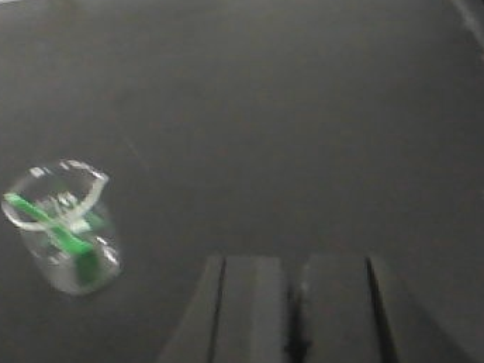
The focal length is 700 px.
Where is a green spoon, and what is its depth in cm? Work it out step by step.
Location: (58, 227)
Endpoints: (30, 201), (97, 275)
Span in the image = sqrt((97 - 30)**2 + (275 - 201)**2) = 100 px
True span ~ 5.6 cm
Depth = focal length * true span / span in the image = 700 * 5.6 / 100 = 39.2 cm
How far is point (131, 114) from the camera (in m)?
0.526
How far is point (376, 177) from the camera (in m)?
0.439
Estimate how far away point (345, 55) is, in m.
0.554
